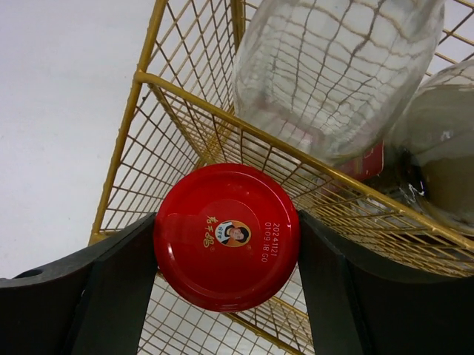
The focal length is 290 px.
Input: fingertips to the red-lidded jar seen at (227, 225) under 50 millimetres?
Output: yes
